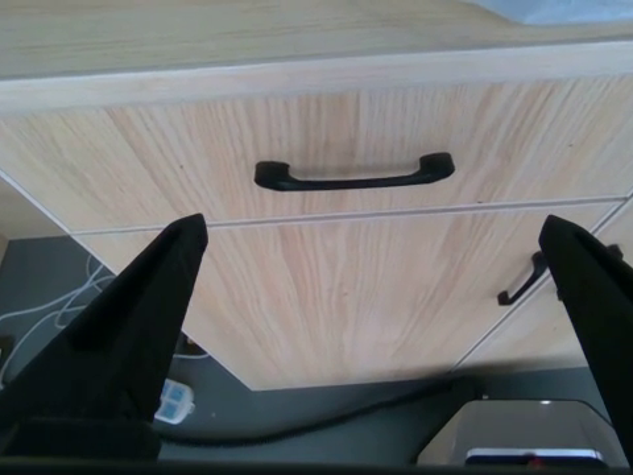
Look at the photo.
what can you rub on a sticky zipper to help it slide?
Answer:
a bit of candle wax or pencil lead
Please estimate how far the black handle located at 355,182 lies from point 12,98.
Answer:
18.6 cm
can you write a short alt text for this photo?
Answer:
a robot gripper's view looking down at a pale cabinet with dark handles, with cables on the grey floor beside it.
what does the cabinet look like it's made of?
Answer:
light wood or wood-look board
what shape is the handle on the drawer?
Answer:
it's a long, slim bar with wider, rounded ends.
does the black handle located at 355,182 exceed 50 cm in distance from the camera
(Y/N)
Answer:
N
